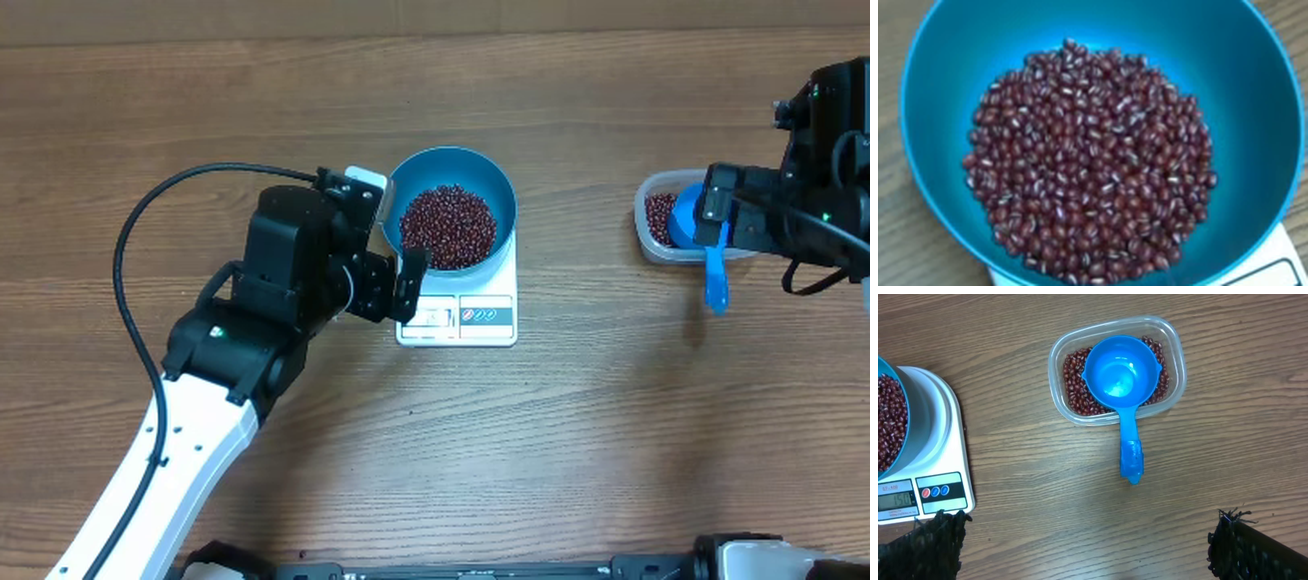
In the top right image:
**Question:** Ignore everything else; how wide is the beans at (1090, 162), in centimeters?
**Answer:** 12.0 centimeters.

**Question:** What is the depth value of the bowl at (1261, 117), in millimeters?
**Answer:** 272 millimeters.

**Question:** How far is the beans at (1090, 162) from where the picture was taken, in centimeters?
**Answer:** 27.4 centimeters.

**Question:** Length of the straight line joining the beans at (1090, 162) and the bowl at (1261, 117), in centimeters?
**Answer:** 8.2 centimeters.

